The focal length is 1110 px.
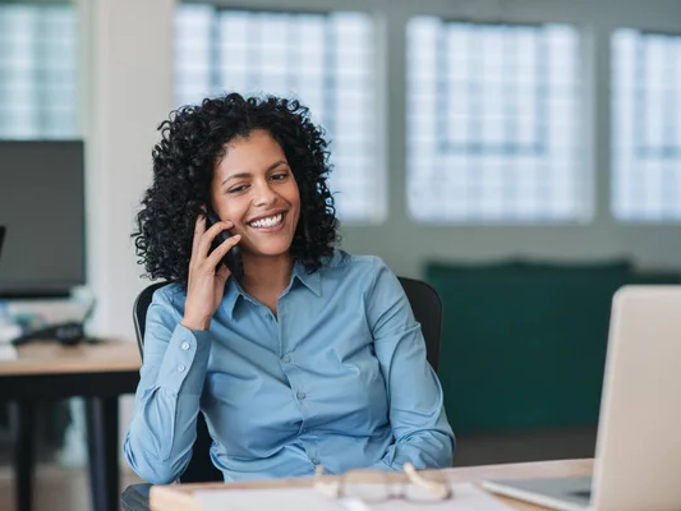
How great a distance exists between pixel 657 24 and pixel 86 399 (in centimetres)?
632

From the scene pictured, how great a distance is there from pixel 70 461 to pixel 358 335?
330 cm

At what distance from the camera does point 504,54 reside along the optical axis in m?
8.02

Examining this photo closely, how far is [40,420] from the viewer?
5295mm

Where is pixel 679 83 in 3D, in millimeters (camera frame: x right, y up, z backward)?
(2553, 1296, -8417)

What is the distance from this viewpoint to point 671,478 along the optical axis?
113 centimetres

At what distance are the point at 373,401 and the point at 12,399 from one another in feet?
4.13

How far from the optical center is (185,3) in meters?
7.25

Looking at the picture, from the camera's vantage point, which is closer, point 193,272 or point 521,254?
point 193,272

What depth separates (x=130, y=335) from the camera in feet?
13.6

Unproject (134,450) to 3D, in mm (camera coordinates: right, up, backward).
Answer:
(-328, -310, -1774)

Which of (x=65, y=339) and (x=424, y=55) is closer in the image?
(x=65, y=339)

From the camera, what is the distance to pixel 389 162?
7576 mm

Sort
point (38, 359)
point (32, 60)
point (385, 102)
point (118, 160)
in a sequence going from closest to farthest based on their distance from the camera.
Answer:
point (38, 359)
point (118, 160)
point (32, 60)
point (385, 102)

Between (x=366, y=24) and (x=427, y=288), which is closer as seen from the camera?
(x=427, y=288)

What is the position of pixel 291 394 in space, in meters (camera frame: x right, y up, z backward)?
(-0.08, -0.23, -1.83)

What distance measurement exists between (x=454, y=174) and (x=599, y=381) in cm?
187

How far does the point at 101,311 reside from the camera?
4.22 m

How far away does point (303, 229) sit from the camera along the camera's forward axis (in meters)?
1.98

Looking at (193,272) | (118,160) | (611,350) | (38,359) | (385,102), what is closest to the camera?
(611,350)

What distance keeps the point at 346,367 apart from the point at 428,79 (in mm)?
6094

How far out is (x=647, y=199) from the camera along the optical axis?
8.31 metres

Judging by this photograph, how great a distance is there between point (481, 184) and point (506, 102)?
0.64 m
